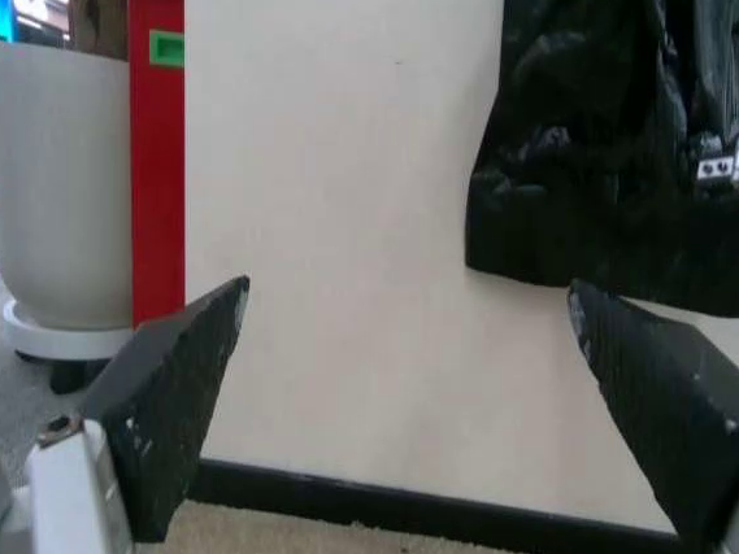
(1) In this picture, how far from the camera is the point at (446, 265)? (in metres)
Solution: 0.559 m.
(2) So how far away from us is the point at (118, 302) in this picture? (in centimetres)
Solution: 85.8 cm.
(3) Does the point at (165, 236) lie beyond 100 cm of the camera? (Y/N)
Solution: N.
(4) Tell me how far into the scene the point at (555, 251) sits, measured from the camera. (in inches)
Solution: 20.0 in.
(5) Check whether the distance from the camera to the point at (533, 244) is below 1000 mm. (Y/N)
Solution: Y.
